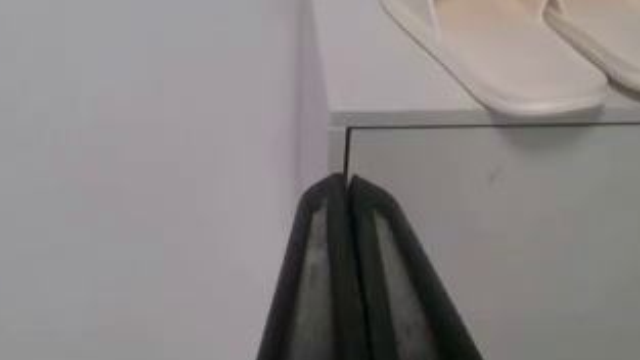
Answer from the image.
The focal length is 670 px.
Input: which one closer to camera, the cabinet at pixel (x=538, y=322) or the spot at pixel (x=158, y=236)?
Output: cabinet at pixel (x=538, y=322)
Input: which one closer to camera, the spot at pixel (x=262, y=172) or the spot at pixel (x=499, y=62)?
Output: spot at pixel (x=499, y=62)
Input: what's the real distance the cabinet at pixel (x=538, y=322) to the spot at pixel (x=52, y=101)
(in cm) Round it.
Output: 42
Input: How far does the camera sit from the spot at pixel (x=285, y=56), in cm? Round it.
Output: 56
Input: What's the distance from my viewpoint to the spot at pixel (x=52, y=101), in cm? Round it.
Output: 56
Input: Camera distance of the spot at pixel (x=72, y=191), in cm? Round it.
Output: 61
